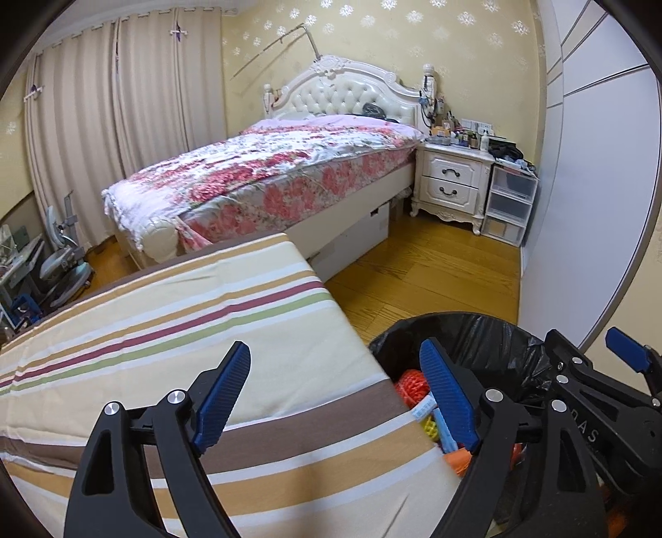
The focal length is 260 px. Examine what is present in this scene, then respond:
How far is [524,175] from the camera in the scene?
3.834 ft

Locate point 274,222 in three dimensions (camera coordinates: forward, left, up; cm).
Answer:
(77.5, 19.1, 17.5)

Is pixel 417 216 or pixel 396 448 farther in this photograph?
pixel 417 216

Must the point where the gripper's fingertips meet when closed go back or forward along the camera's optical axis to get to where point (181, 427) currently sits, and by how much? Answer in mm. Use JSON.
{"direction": "back", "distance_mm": 75}

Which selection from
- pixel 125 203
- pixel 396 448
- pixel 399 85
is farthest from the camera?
pixel 399 85

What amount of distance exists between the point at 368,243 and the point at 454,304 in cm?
58.0

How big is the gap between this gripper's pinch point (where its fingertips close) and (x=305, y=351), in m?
0.067

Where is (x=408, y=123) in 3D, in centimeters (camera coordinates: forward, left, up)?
(168.9, -58.3, 122.0)

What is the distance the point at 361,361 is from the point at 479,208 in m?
1.655

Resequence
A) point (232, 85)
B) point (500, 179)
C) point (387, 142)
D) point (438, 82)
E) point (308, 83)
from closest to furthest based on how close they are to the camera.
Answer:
point (387, 142) → point (500, 179) → point (438, 82) → point (308, 83) → point (232, 85)

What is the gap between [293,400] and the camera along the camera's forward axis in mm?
158

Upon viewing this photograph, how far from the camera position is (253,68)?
2136 mm

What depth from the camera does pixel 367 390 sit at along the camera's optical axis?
0.529 feet

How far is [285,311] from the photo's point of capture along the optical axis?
8.87 inches

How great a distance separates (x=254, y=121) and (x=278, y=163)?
100.17 inches

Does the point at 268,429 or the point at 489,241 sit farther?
the point at 489,241

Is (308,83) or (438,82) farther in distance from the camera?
(308,83)

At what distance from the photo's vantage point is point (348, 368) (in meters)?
0.176

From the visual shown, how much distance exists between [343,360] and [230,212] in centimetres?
57.4

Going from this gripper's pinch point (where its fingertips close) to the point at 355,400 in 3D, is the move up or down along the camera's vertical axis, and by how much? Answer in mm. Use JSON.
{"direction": "down", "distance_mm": 47}

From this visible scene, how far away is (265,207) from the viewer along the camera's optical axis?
2.365ft

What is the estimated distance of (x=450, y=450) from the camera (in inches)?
8.34

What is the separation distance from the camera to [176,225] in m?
0.495

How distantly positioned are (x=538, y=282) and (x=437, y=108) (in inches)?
58.34

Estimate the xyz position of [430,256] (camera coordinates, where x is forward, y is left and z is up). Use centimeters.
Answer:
(137.4, -54.6, 12.3)

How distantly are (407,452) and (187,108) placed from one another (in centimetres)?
325.7

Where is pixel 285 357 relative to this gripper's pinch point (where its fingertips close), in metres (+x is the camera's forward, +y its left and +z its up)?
(0.056, 0.038, -0.026)
